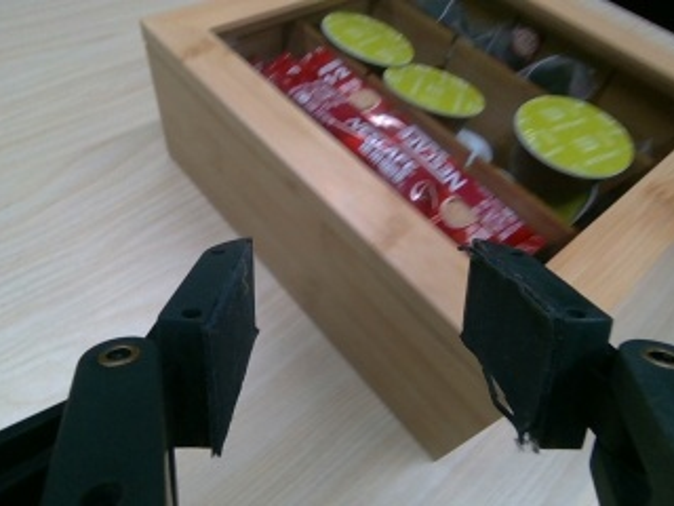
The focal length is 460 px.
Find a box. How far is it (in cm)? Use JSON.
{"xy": [369, 268], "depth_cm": 16.2}
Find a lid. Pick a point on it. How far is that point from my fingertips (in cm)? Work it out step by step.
Where the fingertips would meet: at (363, 283), depth ≈ 11.4 cm
Lid: at (576, 140), depth ≈ 20.3 cm
Forward = object depth − fingertip depth = 20.3 − 11.4 = 8.9 cm
Right of the fingertips ≈ 10.3 cm
Down from the fingertips ≈ -5.8 cm
Total distance = √(forward² + right² + down²) = √(8.9² + 10.3² + (-5.8)²) = 14.8 cm
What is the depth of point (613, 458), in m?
0.067
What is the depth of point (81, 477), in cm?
4.8
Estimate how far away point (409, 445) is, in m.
0.201
